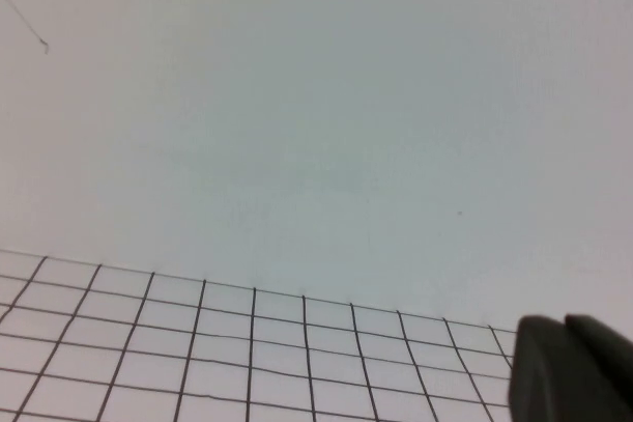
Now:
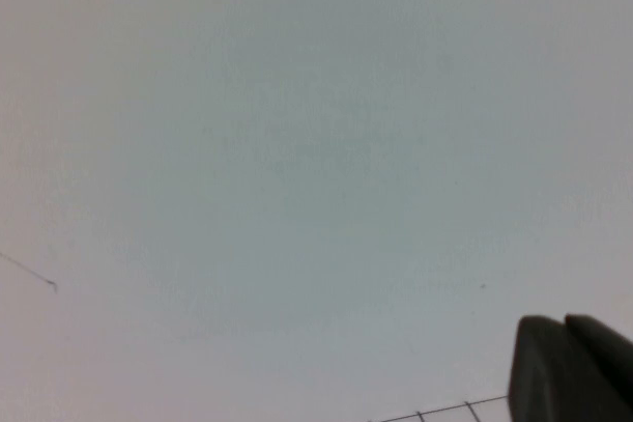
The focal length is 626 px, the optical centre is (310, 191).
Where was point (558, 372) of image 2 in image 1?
on the gripper
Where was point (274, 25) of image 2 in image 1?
out of view
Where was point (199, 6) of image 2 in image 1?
out of view
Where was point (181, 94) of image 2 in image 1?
out of view
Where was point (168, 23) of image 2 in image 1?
out of view
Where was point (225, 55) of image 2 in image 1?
out of view
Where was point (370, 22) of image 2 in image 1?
out of view
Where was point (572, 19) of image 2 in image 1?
out of view
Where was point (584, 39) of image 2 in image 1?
out of view
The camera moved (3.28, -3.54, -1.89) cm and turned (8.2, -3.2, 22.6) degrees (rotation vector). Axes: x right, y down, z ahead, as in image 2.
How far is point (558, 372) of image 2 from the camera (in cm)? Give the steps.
Same point in image 1: it moves with the camera, so can't triangulate
Depth by eye ≈ 9.4 cm
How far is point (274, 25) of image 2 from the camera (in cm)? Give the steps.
Same point in image 1: out of view, so can't triangulate
Depth by eye ≈ 38.9 cm
